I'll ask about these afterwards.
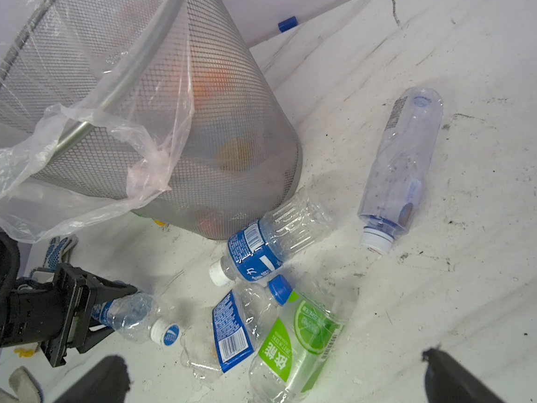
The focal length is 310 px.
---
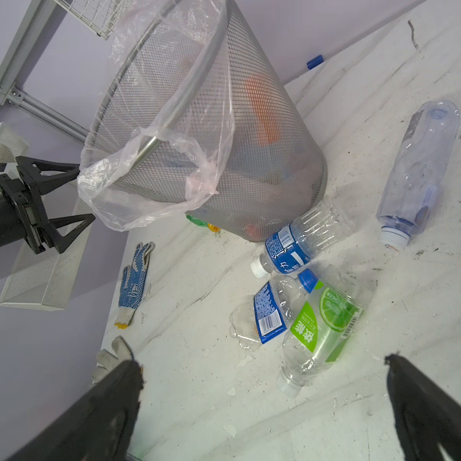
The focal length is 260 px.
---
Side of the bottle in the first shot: right.
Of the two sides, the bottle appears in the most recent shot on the right.
